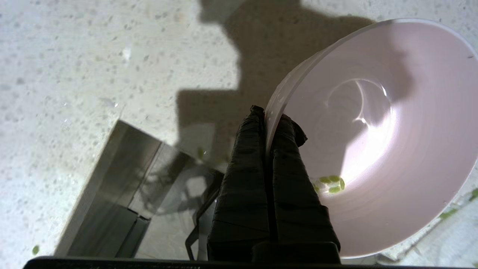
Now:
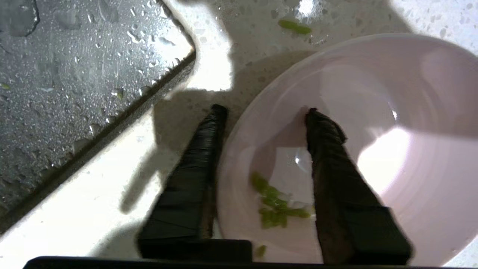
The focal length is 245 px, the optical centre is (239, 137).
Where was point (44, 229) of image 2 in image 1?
out of view
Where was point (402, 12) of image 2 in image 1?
out of view
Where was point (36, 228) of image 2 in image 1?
out of view
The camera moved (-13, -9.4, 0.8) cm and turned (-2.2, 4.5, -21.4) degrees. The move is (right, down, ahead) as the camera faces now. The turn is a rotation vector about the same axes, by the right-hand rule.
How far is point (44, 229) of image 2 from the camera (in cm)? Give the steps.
Match in image 1: out of view, so can't triangulate
Depth ~ 17.7 cm
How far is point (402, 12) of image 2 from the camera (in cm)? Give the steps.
Match in image 1: out of view, so can't triangulate
Depth ~ 14.1 cm
